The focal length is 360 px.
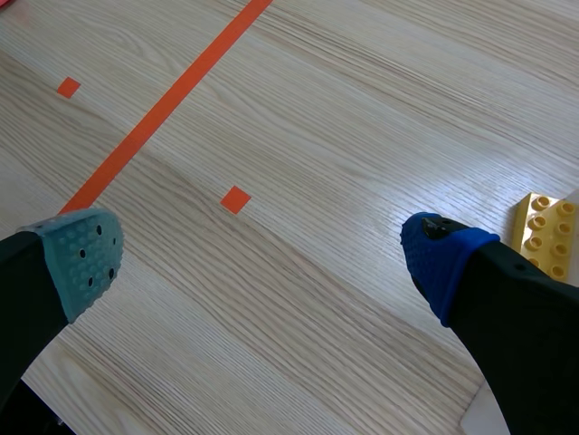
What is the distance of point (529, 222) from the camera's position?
0.851ft

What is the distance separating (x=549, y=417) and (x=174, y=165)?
30.7 centimetres

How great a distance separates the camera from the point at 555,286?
2.47 inches

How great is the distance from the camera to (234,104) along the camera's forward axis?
1.084 ft

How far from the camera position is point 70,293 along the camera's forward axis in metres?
0.091

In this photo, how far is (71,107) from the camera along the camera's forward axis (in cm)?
34.3

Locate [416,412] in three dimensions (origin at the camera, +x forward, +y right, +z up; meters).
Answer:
(0.245, 0.085, -0.138)

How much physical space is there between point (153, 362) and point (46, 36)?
358mm

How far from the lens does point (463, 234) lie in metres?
0.086

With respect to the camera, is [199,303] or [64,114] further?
[64,114]

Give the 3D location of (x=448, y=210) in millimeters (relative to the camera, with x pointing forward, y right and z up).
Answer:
(286, 124, 4)

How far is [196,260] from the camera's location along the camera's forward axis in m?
0.289

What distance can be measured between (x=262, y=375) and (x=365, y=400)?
7.6 cm

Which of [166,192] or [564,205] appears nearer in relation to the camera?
[564,205]

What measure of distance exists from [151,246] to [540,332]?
283 mm

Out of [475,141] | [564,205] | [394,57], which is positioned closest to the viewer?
[564,205]

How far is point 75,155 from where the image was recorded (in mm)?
326

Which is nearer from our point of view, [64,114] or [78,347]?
[78,347]

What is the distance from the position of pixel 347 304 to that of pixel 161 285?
0.489 ft

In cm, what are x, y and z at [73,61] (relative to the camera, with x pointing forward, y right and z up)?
(36.1, -22.9, 16.0)

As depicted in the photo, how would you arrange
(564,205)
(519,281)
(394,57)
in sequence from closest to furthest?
(519,281)
(564,205)
(394,57)

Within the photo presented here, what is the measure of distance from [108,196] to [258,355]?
190 mm

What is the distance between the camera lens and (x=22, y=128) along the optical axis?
340 millimetres
